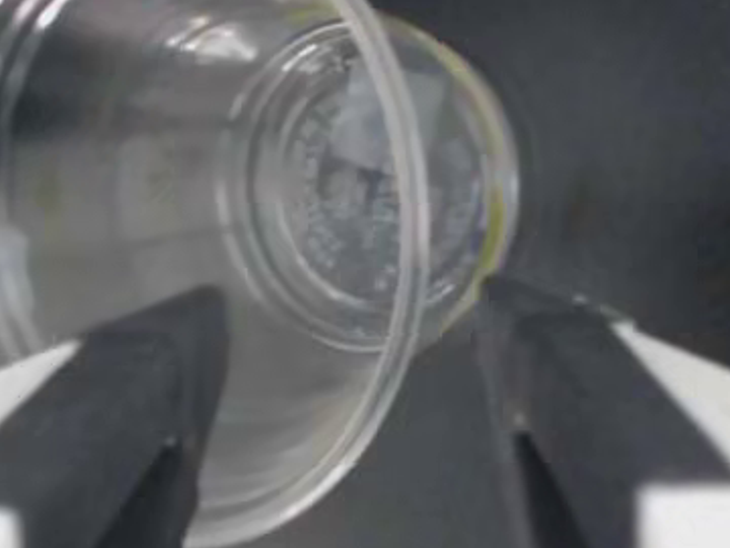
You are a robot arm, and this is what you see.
Seen from the camera, point (455, 520) lies at a depth of 23.5 cm.
Between point (355, 492) and point (698, 307), the nearer to the camera turns out to be point (698, 307).
Between point (662, 41) and point (384, 512), the more distant from the lens is point (384, 512).
Seen from the camera, point (672, 224) lies at a depth of 21.2 cm.
Point (645, 212) lies at roughly 21.4 cm from the camera.
